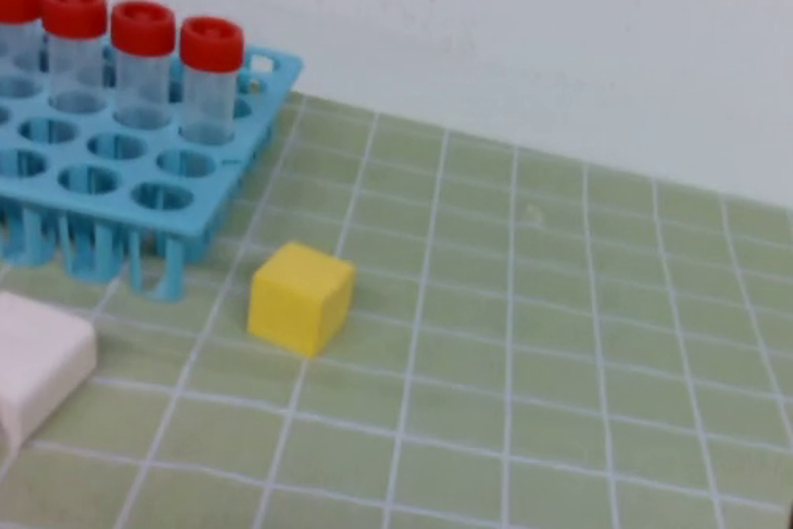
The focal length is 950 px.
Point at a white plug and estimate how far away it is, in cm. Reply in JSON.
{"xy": [34, 349], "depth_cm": 39.0}
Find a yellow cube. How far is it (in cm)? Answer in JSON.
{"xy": [301, 289], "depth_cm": 45.1}
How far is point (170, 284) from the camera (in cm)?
47.1
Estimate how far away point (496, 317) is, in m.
0.533
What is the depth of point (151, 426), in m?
0.411
